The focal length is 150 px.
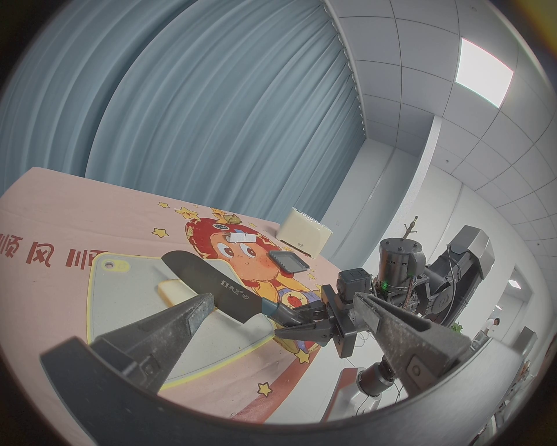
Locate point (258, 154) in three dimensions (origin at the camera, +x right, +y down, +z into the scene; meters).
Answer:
(-0.164, -0.583, 1.226)

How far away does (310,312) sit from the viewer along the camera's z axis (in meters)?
0.197

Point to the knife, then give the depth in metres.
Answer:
(215,285), 0.193 metres

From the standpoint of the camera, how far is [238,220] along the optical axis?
65.1 cm

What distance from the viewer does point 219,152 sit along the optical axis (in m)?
0.977

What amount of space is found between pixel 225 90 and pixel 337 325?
1228 mm

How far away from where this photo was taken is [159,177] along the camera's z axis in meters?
0.768

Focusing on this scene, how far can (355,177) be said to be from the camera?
2.669 metres

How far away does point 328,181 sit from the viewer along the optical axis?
2.356 meters

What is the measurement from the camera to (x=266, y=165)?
1.355 meters

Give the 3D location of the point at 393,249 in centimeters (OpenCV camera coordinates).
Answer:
(14.1, 3.3, 15.5)

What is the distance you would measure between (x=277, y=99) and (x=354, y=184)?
2.224 m

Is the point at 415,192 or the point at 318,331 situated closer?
the point at 318,331

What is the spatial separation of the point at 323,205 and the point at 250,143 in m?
1.903

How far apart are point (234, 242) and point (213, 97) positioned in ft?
3.100

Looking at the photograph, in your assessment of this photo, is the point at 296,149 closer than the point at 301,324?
No

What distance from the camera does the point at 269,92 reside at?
94.4cm

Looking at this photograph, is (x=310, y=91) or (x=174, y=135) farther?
(x=310, y=91)
